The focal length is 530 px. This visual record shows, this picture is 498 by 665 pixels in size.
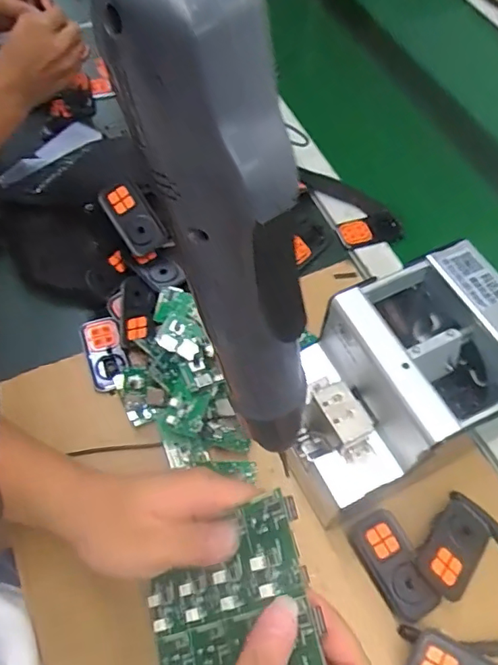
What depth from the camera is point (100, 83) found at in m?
0.724

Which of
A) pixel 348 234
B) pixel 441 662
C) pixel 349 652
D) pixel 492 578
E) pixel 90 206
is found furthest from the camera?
pixel 348 234

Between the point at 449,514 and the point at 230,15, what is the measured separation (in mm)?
416

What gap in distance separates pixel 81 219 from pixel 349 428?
0.344 meters

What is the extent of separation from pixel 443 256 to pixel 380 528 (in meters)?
0.214

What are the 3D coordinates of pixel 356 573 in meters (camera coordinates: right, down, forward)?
(0.086, 0.191, 0.422)

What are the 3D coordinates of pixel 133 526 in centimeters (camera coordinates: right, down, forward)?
(-6.4, 10.8, 29.5)

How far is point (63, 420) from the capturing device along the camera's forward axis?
0.472 metres

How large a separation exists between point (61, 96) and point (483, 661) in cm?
74.3

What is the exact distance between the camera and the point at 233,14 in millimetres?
100

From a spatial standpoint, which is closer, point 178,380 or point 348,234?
point 178,380

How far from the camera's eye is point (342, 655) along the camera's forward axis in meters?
0.262

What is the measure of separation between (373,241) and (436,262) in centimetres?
21.1

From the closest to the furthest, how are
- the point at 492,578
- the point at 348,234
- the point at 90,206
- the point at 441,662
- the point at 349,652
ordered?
the point at 349,652, the point at 441,662, the point at 492,578, the point at 90,206, the point at 348,234

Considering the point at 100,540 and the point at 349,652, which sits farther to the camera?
the point at 100,540

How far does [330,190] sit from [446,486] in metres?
0.360

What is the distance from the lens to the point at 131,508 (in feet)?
0.990

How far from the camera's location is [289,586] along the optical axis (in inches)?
10.84

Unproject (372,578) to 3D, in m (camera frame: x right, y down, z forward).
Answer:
(0.094, 0.187, 0.405)

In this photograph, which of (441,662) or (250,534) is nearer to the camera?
(250,534)

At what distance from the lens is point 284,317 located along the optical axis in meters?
0.172

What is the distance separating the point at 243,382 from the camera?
7.77 inches

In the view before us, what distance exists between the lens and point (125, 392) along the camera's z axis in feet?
1.540
